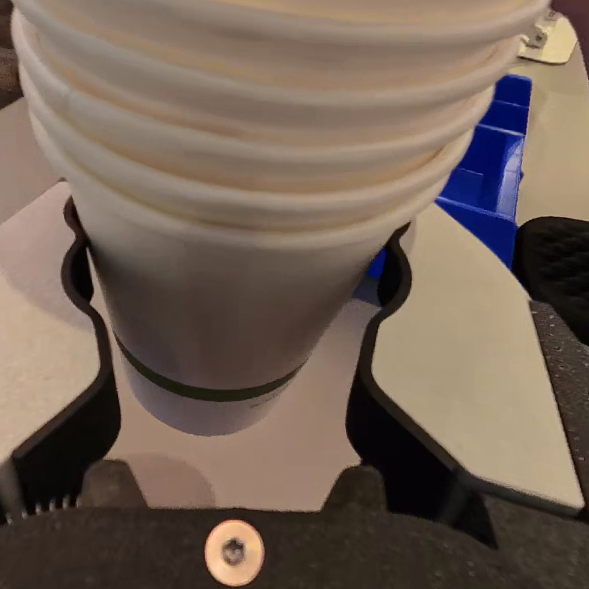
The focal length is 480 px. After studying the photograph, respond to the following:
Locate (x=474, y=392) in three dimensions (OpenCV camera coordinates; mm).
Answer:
(25, 13, 78)

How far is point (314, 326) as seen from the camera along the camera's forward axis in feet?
0.37

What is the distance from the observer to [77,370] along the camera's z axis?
7.2cm

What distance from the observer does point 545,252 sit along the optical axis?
0.41 metres

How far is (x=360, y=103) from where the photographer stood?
2.35 inches

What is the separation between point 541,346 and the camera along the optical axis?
0.09 metres

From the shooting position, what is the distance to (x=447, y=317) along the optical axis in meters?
0.09

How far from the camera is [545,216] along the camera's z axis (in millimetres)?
474

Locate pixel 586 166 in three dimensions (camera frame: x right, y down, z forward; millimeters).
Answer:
(302, -141, 534)

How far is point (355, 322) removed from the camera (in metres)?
0.37

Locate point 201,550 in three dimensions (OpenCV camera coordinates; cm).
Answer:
(-1.0, 2.5, 5.4)

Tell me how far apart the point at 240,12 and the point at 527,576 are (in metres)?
0.07

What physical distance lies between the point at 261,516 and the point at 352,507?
12 millimetres

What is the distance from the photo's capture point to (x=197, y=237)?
75mm
